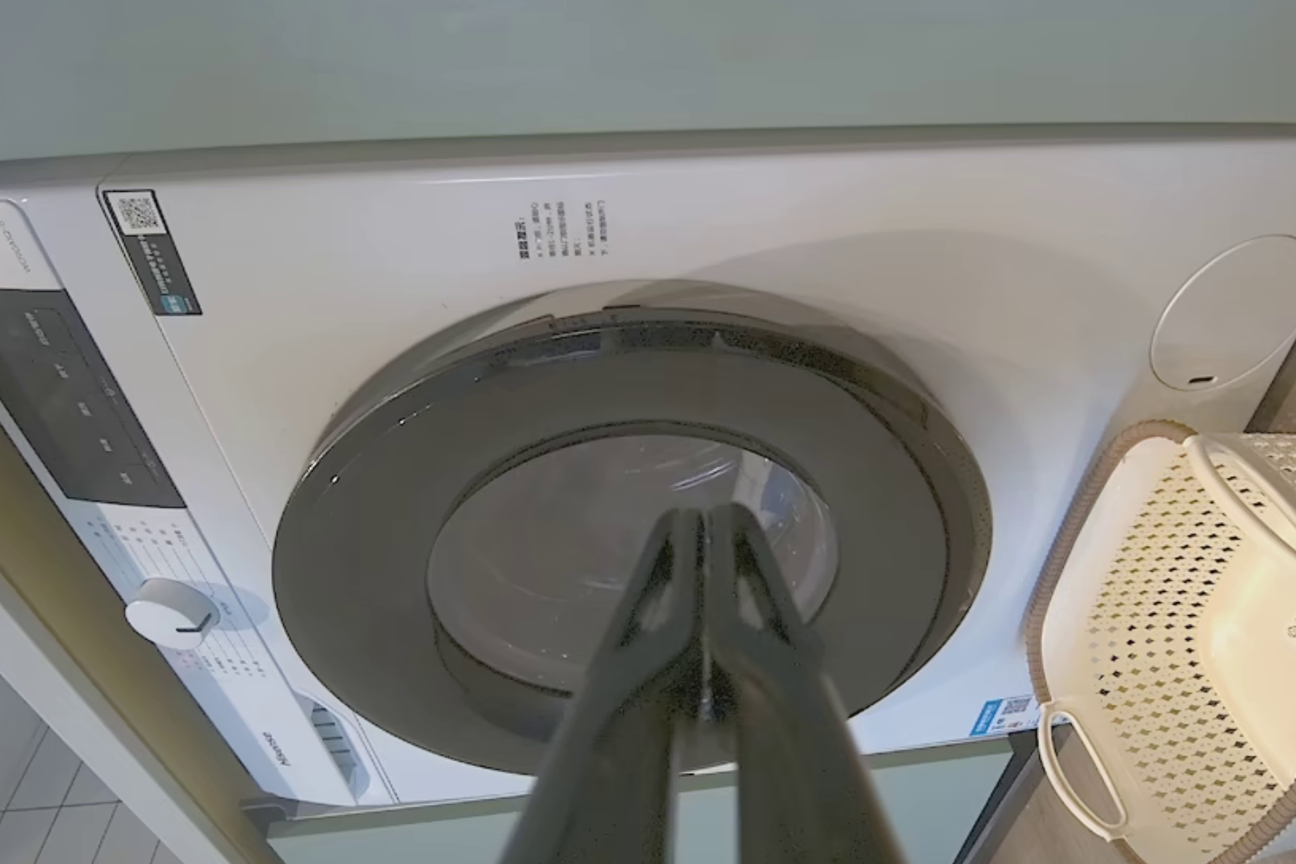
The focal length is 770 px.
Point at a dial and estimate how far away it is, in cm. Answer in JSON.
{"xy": [169, 610], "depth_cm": 48.2}
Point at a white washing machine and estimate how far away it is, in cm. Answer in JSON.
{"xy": [367, 372], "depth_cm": 39.9}
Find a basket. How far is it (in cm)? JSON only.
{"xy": [1284, 631], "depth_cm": 54.2}
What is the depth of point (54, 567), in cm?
47.7
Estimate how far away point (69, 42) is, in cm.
28.5
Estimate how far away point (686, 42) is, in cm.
32.5
